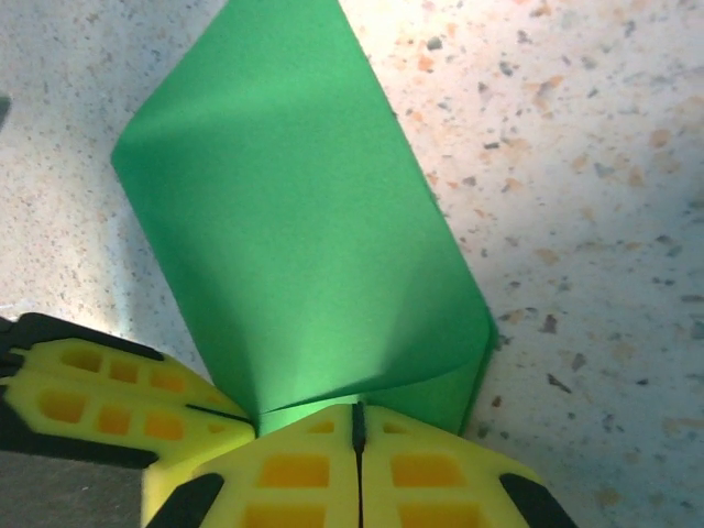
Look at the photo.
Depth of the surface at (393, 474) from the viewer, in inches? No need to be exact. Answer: 3in.
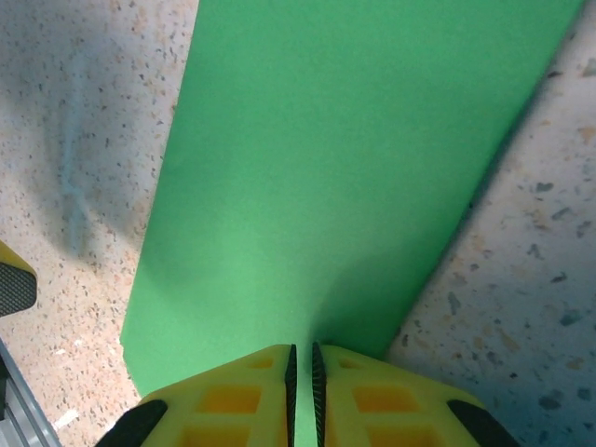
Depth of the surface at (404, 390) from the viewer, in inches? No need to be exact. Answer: 3in.
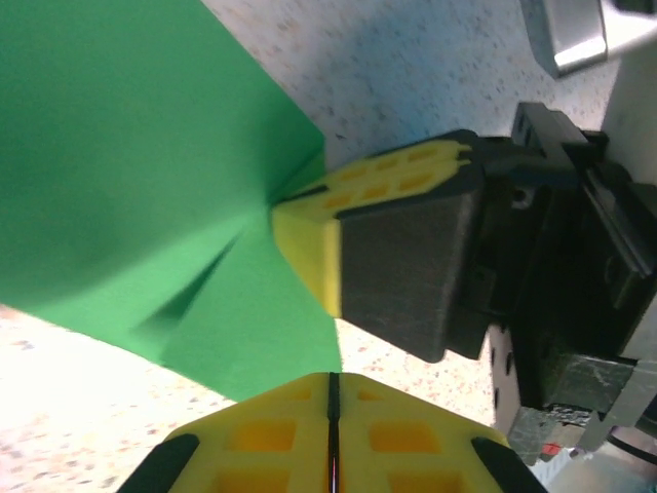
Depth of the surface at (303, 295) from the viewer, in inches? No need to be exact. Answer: 6in.
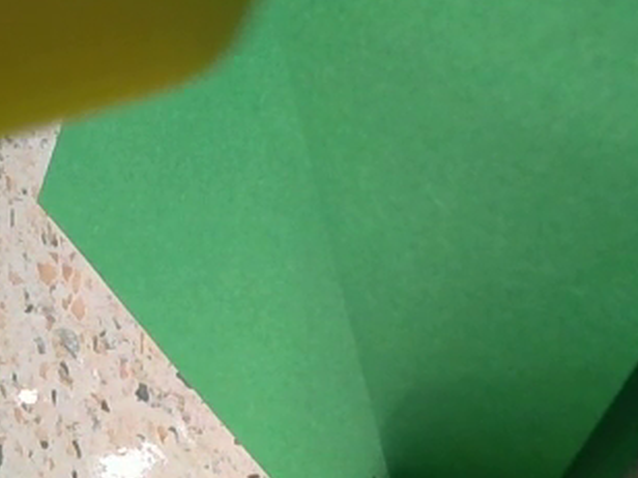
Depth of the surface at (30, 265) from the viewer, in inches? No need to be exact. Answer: 6in.
